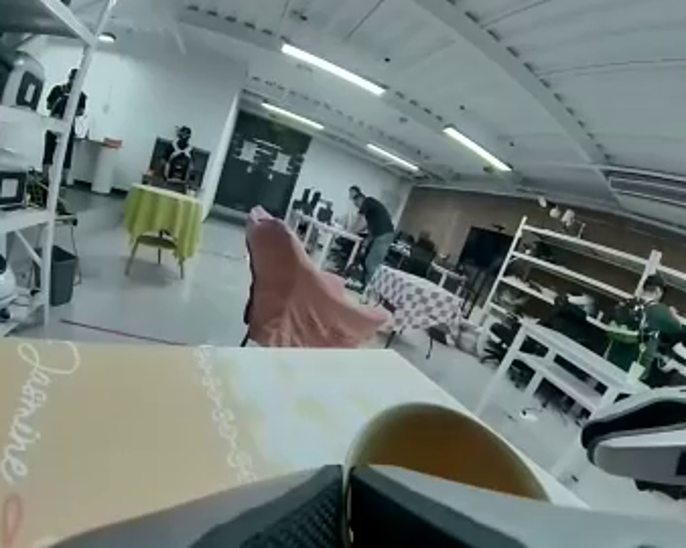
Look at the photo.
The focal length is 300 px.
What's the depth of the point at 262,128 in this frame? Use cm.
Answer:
It's roughly 522.9 cm from the lens.
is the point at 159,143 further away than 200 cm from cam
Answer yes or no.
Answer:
yes
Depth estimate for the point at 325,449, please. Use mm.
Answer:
Depth: 244 mm.
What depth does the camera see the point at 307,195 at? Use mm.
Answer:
5437 mm.
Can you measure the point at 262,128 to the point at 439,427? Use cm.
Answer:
Just about 593.9 cm.
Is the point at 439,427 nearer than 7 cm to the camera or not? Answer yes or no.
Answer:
no
